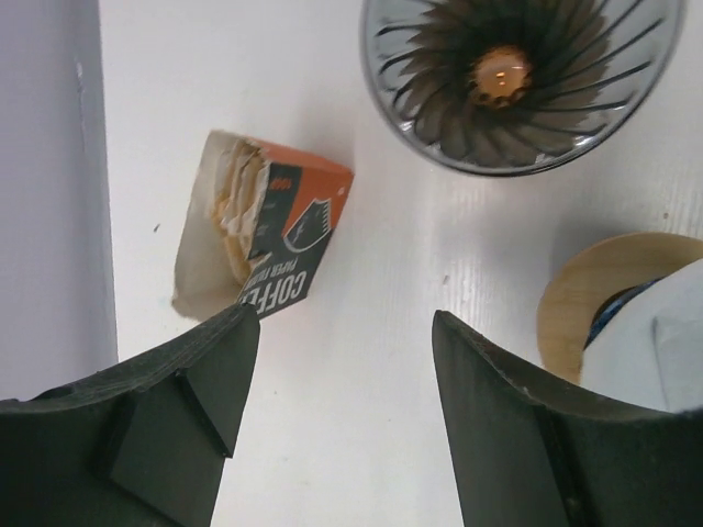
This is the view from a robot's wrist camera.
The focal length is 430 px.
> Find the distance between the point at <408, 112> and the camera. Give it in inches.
7.2 inches
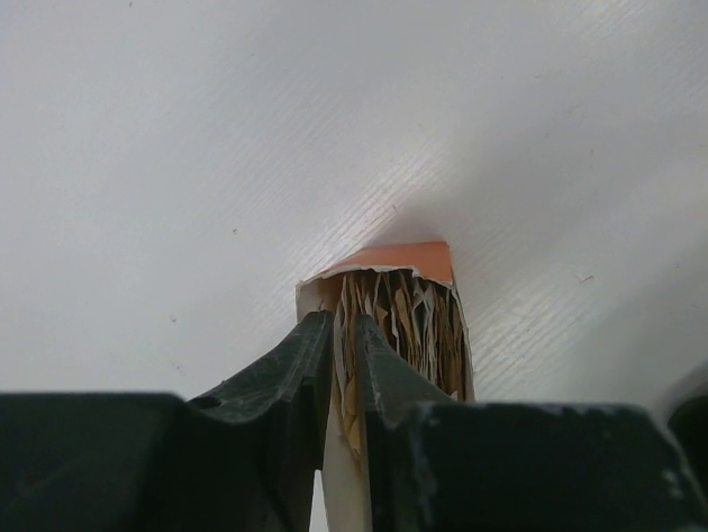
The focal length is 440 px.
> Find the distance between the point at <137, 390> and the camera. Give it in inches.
12.2 inches
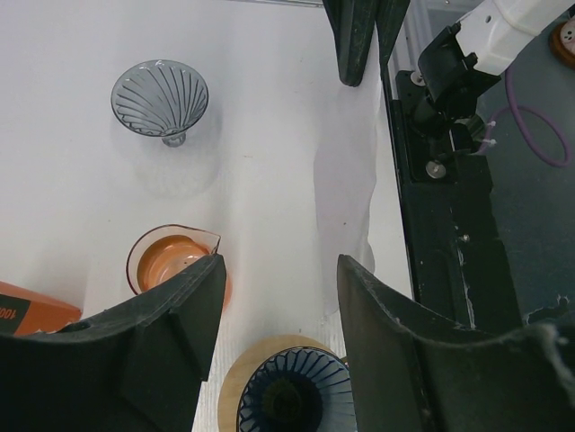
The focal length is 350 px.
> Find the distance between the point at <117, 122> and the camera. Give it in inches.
18.9 inches
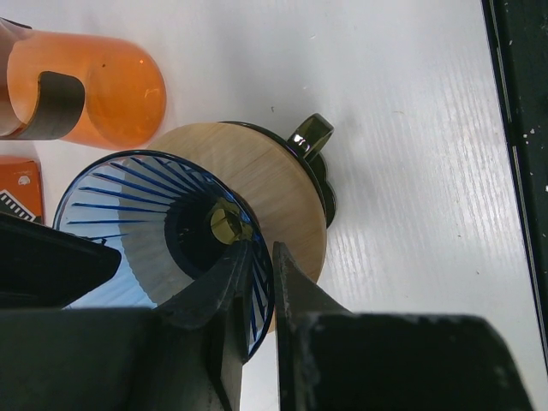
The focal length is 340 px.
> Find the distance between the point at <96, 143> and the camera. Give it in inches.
9.9 inches
